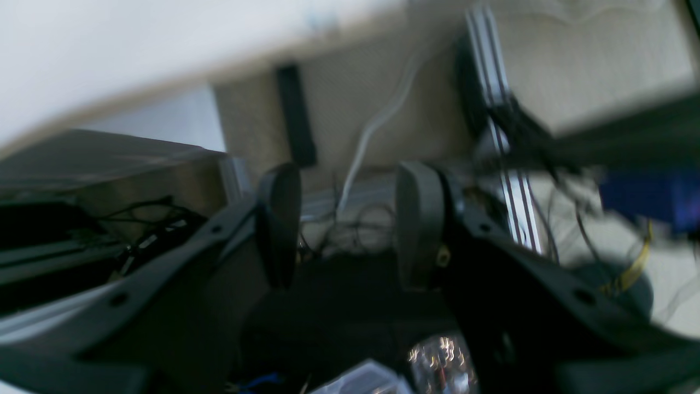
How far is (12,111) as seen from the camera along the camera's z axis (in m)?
0.225
